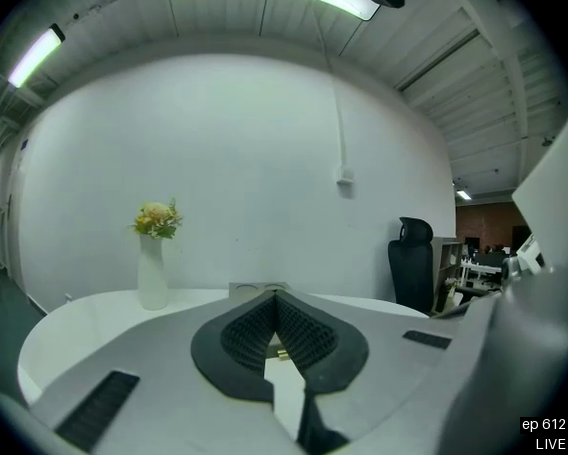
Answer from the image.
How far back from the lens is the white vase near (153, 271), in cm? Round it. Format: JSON {"estimate_cm": 33}
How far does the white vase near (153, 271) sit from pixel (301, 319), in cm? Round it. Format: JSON {"estimate_cm": 48}
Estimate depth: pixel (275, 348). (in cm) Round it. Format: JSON {"estimate_cm": 26}
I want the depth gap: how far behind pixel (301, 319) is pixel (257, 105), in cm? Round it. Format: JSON {"estimate_cm": 54}
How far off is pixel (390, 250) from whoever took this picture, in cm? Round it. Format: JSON {"estimate_cm": 68}
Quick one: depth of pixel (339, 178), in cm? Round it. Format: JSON {"estimate_cm": 70}
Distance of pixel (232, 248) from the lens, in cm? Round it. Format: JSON {"estimate_cm": 60}
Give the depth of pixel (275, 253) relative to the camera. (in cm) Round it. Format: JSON {"estimate_cm": 65}
